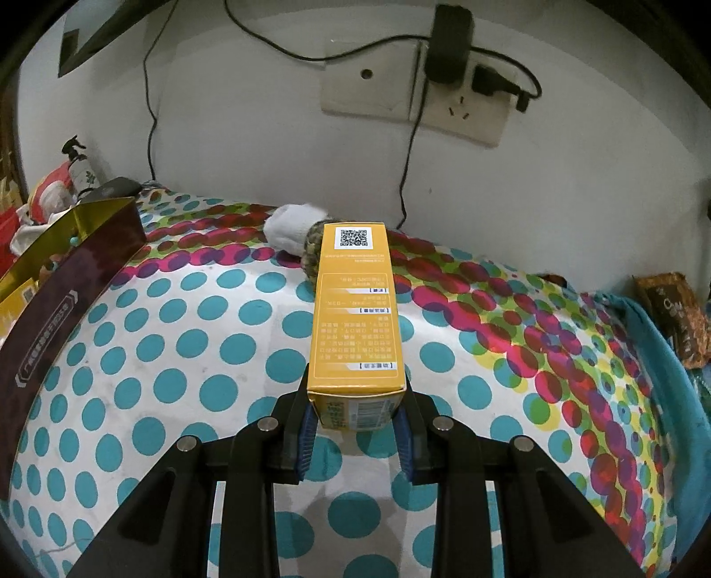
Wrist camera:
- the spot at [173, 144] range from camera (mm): 281
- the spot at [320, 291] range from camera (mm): 105
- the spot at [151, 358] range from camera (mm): 145
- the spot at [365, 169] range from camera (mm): 254
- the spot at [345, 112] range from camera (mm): 218
